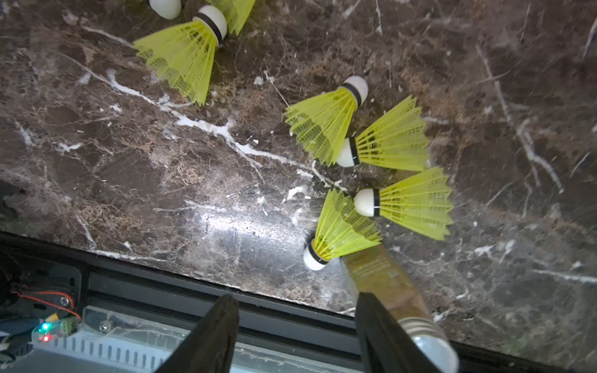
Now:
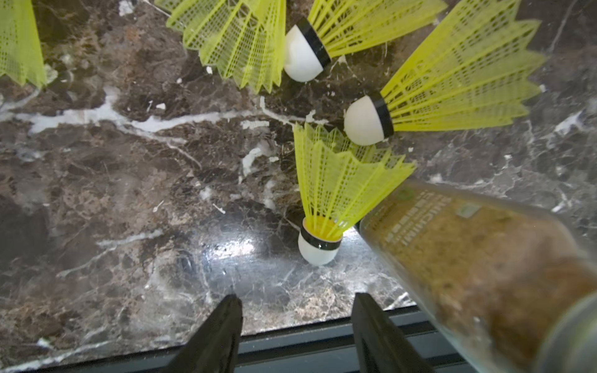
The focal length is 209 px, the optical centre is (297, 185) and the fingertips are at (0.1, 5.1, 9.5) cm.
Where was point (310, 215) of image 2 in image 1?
[318, 240]
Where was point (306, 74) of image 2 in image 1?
[345, 164]
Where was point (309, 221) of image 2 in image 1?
[316, 243]
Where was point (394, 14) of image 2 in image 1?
[399, 156]
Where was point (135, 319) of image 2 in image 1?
[188, 254]
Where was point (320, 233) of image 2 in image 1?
[319, 252]
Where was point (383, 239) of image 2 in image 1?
[352, 270]
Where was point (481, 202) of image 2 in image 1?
[400, 273]
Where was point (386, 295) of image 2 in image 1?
[342, 304]
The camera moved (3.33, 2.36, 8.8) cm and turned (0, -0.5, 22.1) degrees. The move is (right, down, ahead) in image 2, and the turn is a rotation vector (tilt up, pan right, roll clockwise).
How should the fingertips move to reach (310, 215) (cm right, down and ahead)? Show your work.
Match in image 1: (318, 240)
Lens distortion: small
With the camera's turn undone = (318, 240) rotated by (0, 0.5, -22.1) degrees = (339, 228)
Shift in x = 339 - 310 = 29 px
Pixels from centre = 339 - 297 = 42 px
Depth = (focal length * move right - pixels from centre * move ahead) / shift = (209 * 3.33 - 42 * 8.8) / 29 = (695.97 - 369.6) / 29 = 326.37 / 29 = 11.3 cm
Right of the camera = (x - centre x) * depth / focal length = (310 - 297) * 11.3 / 209 = 0.7 cm
Down from the camera = (y - centre y) * depth / focal length = (215 - 185) * 11.3 / 209 = 1.6 cm
Offset = (right, down, depth) - fingertips = (0.7, 1.6, 11.3) - (0.1, 5.1, 9.5) = (0.6, -3.5, 1.8) cm
If I closed now, would that point be between the fingertips? no
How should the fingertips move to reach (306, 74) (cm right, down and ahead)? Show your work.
Match in image 1: (345, 164)
Lens distortion: small
With the camera's turn undone = (345, 164) rotated by (0, 0.5, -22.1) degrees = (335, 147)
Shift in y = 147 - 74 = 73 px
Pixels from centre = 147 - 185 = -38 px
Depth = (focal length * move down - pixels from centre * move ahead) / shift = (209 * 2.36 - (-38) * 8.8) / 73 = (493.24 - (-334.4)) / 73 = 827.64 / 73 = 11.3 cm
Right of the camera ≈ 0.5 cm
Down from the camera ≈ -5.6 cm
Offset = (right, down, depth) - fingertips = (0.5, -5.6, 11.3) - (0.1, 5.1, 9.5) = (0.4, -10.7, 1.8) cm
If I closed now, would that point be between the fingertips? no
